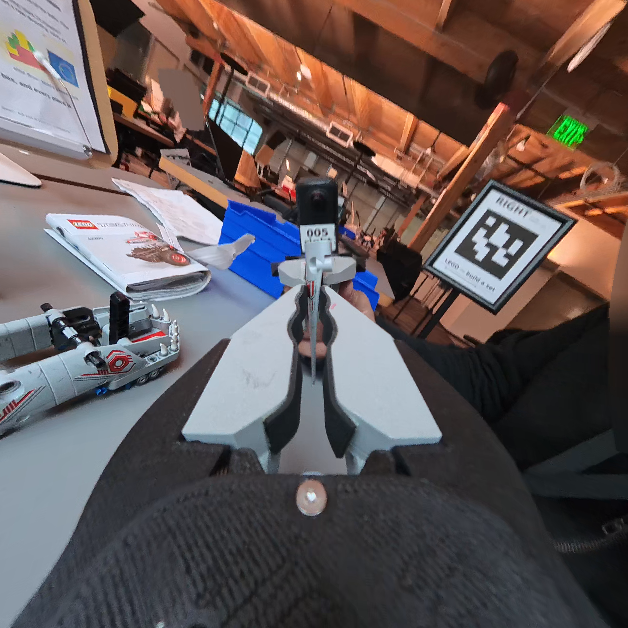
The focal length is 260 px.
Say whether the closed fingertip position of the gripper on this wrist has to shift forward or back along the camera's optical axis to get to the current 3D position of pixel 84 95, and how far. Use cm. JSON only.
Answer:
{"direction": "forward", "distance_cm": 19.3}

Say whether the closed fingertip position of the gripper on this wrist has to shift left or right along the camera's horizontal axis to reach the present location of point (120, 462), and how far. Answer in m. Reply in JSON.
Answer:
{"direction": "left", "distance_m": 0.043}

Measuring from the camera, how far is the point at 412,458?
6.0cm

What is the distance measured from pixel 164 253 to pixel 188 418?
292mm

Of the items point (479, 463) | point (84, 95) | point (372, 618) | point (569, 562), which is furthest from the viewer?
point (84, 95)

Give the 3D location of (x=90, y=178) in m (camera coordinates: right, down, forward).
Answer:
(-0.409, -0.248, 0.482)

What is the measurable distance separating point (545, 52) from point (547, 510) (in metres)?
4.577

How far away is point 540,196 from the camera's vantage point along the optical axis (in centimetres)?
431.6

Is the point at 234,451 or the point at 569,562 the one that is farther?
the point at 569,562

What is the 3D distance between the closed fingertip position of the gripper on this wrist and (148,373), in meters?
0.130

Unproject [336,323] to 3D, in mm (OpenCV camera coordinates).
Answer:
(9, 4, 103)

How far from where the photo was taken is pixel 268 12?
3.557 m

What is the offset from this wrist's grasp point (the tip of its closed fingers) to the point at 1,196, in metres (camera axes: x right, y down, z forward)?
(-0.340, -0.113, 0.135)

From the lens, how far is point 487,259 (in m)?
0.758

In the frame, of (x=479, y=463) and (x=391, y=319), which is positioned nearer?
(x=479, y=463)

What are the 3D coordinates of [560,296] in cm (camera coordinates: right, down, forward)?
(455.8, -32.9, 486.7)

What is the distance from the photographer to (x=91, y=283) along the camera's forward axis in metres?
0.244

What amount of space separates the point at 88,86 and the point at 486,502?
22.27 inches

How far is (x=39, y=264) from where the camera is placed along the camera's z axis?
0.230 metres

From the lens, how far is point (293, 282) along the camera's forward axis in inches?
7.09

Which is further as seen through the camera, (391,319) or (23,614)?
(391,319)

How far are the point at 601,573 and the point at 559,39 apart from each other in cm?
432.9

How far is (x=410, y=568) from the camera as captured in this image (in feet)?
0.137

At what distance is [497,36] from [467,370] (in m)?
4.418

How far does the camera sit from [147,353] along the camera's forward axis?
179mm

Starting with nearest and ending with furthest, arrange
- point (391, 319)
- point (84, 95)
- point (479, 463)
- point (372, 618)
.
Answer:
point (372, 618), point (479, 463), point (84, 95), point (391, 319)

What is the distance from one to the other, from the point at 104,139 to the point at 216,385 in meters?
0.486
